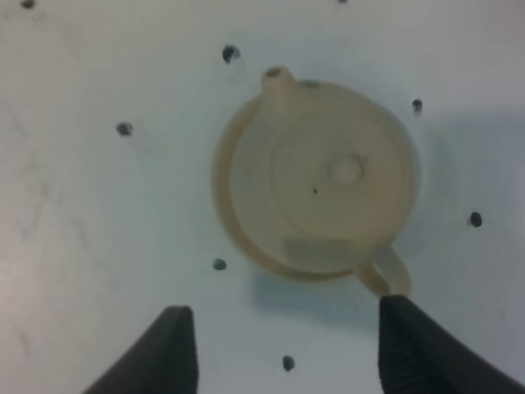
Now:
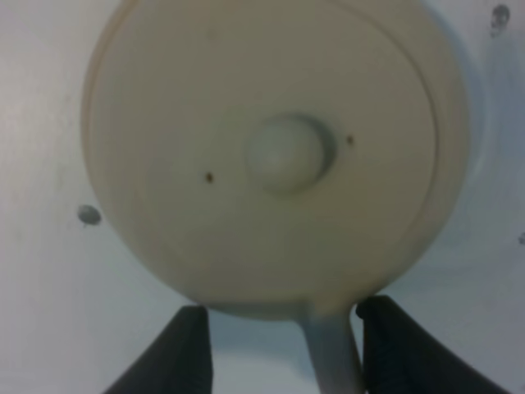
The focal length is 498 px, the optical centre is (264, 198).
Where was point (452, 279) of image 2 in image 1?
[437, 253]
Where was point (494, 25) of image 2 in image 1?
[415, 111]
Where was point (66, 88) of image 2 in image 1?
[196, 194]
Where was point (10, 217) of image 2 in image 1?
[175, 276]
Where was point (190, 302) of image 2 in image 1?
[289, 304]
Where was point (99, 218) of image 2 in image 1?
[226, 265]
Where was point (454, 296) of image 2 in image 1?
[441, 263]
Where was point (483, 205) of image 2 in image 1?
[440, 206]
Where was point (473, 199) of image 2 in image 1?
[433, 204]
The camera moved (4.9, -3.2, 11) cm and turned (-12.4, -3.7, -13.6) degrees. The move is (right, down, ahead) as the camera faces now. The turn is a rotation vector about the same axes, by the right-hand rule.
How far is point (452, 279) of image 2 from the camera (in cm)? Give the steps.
In image 1: (437, 253)
Lens distortion: small
Corrected for the turn = (437, 253) rotated by (12.4, 3.7, 13.6) degrees = (467, 190)
Parallax in y = 190 - 279 = -89 px
Pixels from centre = 190 - 198 = -8 px
Depth = (focal length * move down - pixels from centre * move ahead) / parallax = (498 * (-3.2) - (-8) * 11) / (-89) = (-1593.6 - (-88)) / (-89) = -1505.6 / (-89) = 16.9 cm
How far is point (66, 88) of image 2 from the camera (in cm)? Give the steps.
In image 1: (196, 194)
Lens distortion: small
Corrected for the turn = (196, 194) rotated by (12.4, 3.7, 13.6) degrees = (243, 73)
Parallax in x = 243 - 66 = 177 px
Pixels from centre = 243 - 264 = -21 px
Depth = (focal length * move right - pixels from centre * move ahead) / parallax = (498 * 4.9 - (-21) * 11) / 177 = (2440.2 - (-231)) / 177 = 2671.2 / 177 = 15.1 cm
